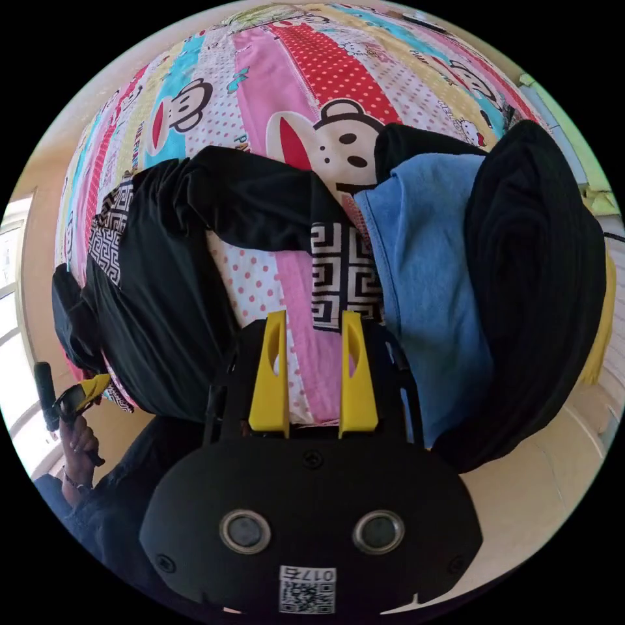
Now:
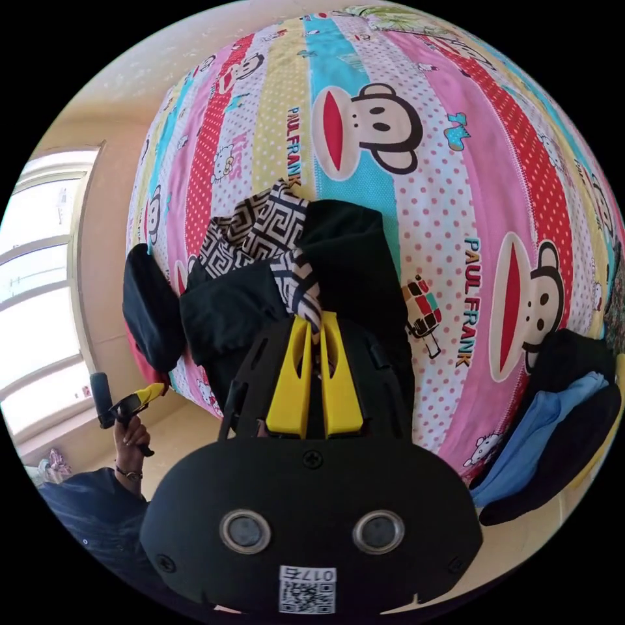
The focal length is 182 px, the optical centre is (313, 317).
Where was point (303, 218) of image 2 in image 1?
[132, 187]
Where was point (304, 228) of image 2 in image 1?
[133, 193]
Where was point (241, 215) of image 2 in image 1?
[106, 204]
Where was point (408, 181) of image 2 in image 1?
[194, 131]
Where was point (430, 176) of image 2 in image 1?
[209, 119]
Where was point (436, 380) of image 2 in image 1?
[241, 263]
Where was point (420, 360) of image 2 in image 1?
[219, 249]
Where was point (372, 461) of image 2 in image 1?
on the gripper
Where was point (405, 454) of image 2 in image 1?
on the gripper
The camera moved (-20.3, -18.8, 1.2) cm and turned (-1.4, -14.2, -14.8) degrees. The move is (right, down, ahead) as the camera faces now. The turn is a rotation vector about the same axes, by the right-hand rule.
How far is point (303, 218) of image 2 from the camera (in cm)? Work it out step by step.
Same point in image 1: (132, 187)
Lens distortion: too large to triangulate
Estimated depth ≈ 23.6 cm
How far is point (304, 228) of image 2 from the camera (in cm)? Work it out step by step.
Same point in image 1: (133, 193)
Lens distortion: too large to triangulate
Estimated depth ≈ 24.3 cm
